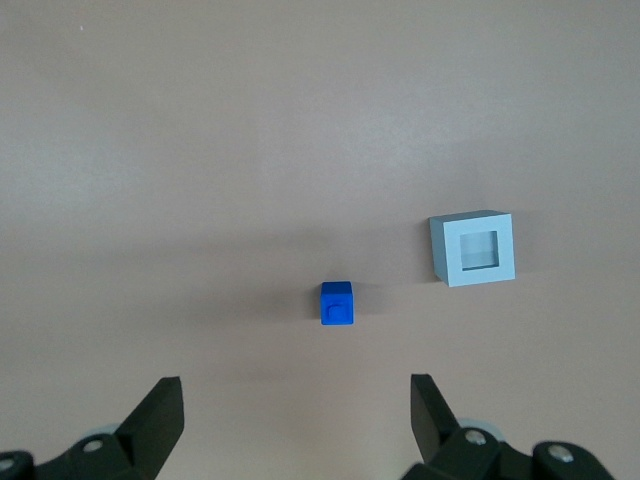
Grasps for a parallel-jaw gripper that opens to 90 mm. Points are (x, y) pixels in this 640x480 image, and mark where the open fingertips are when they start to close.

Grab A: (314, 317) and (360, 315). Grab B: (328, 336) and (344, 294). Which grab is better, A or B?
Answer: A

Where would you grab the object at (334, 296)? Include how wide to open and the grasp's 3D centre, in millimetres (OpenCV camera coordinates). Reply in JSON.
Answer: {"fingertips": [[314, 304], [359, 303]], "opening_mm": 66, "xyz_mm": [19, 94, 570]}

